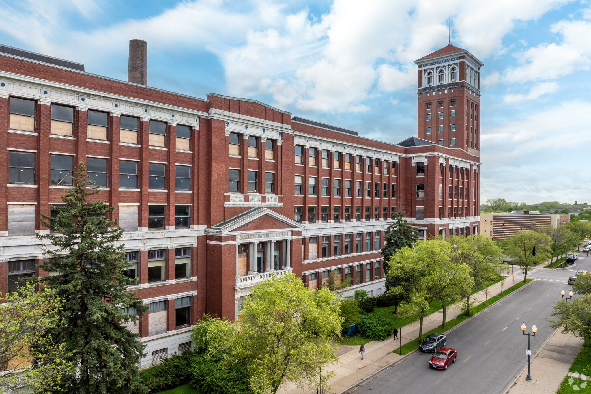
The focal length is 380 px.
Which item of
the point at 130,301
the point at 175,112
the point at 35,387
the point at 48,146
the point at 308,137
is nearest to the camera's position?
the point at 35,387

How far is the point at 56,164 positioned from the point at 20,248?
5868mm

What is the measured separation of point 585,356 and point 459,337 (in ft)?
34.0

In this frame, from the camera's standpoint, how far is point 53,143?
2566cm

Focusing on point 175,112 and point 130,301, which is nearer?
point 130,301

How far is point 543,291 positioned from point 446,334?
31.4 metres

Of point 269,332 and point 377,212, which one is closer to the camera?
point 269,332

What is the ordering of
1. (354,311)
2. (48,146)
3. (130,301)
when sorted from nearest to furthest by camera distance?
1. (130,301)
2. (48,146)
3. (354,311)

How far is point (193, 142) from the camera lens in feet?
109

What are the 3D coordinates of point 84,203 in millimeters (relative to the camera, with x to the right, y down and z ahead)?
(-12285, 353, 21828)

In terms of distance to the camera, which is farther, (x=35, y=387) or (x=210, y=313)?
(x=210, y=313)

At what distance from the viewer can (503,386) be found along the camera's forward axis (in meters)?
27.9

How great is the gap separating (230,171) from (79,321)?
59.8 feet

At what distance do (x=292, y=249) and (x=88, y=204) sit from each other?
2242cm

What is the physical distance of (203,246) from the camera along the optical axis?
109ft

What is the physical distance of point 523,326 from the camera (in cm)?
3038

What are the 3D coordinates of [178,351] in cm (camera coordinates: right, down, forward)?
(-965, 1276, 3100)

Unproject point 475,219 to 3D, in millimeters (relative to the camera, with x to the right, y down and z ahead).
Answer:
(36578, 4642, 76375)

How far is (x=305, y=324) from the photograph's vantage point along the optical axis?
2219cm

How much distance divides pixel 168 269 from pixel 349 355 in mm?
17532

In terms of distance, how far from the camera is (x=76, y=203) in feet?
63.1

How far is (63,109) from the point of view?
26250mm

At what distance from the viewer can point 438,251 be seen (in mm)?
35938
